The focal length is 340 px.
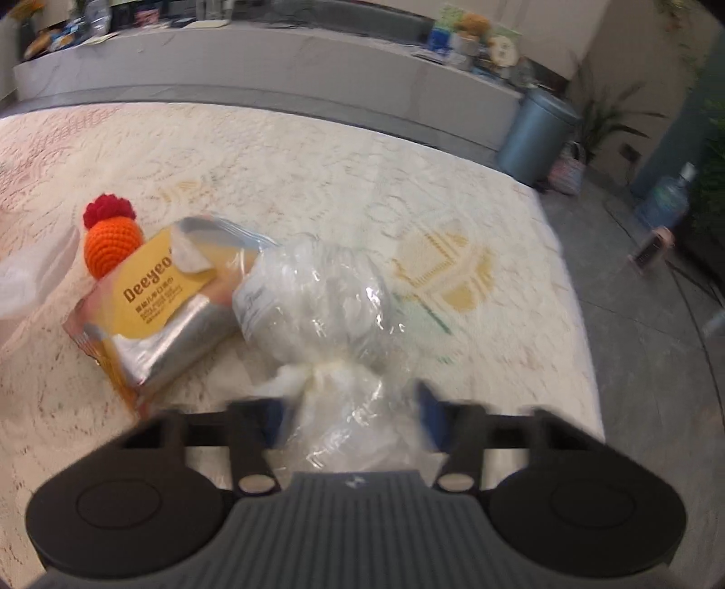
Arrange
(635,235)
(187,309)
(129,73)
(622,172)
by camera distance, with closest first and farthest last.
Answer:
(187,309) → (129,73) → (635,235) → (622,172)

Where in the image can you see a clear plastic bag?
(317,295)

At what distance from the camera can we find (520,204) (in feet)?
1.076

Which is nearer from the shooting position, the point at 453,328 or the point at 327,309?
the point at 327,309

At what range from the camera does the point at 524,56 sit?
1.169 m

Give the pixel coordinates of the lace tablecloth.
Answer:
(317, 159)

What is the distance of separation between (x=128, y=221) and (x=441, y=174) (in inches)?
11.20

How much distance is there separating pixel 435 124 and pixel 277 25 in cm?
88.5

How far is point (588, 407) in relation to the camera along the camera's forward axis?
0.641ft

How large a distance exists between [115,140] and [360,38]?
138.3cm

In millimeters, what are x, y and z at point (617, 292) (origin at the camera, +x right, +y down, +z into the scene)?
(989, -50, 1016)

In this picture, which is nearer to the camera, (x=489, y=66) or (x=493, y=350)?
(x=493, y=350)

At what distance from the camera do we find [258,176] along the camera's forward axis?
256 millimetres

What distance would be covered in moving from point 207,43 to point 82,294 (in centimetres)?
158.7

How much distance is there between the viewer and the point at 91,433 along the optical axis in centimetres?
11.9

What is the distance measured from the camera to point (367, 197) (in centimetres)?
26.7

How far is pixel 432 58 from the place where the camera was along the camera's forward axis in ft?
3.841

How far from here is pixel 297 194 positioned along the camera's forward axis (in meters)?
0.252

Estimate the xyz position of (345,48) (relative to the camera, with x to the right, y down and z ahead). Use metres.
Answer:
(-0.053, -1.074, 1.119)
